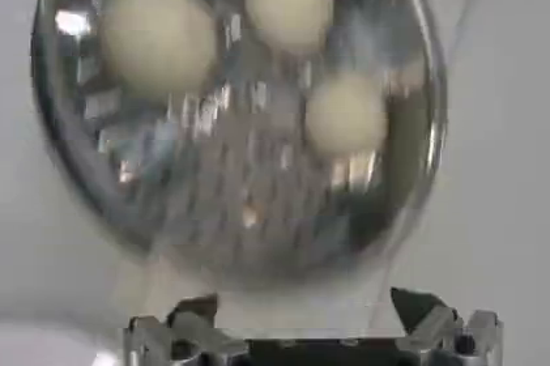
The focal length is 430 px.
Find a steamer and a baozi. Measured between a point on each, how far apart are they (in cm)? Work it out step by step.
Steamer: pixel (247, 199), depth: about 33.0 cm
Baozi: pixel (157, 29), depth: about 25.2 cm
Offset in the image plane: about 11.1 cm
Depth offset = 33.0 - 25.2 = 7.8 cm
Distance = sqrt(offset in the image plane^2 + depth offset^2) = sqrt(11.1^2 + 7.8^2) = 13.6 cm
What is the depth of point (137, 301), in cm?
42.1
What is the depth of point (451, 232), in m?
0.566
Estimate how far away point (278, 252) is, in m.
0.340
